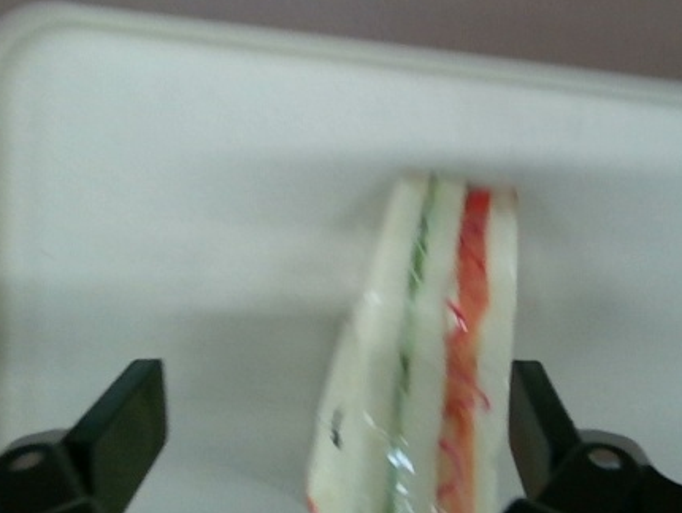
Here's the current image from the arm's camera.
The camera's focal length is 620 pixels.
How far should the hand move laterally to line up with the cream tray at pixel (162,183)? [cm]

left: 7.8

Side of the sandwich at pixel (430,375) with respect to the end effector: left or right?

right

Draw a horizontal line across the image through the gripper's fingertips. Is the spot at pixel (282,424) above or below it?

below

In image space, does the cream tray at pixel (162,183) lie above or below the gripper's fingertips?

above

